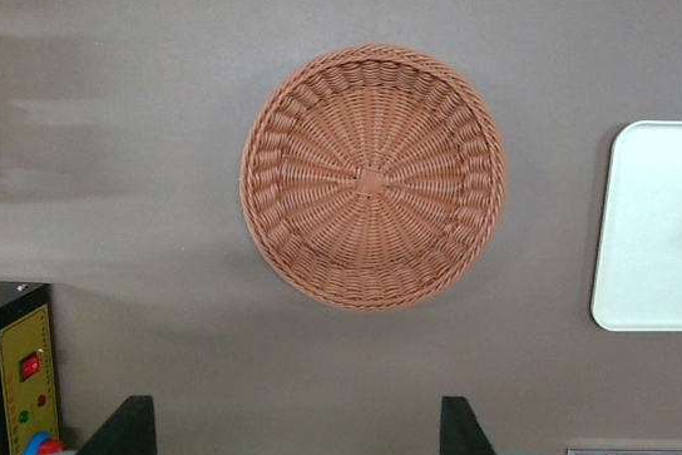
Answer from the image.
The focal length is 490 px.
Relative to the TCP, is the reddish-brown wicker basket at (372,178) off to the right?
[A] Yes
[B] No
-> A
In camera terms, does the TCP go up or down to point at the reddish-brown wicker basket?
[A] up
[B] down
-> A
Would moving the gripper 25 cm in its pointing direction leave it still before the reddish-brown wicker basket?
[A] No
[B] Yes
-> B
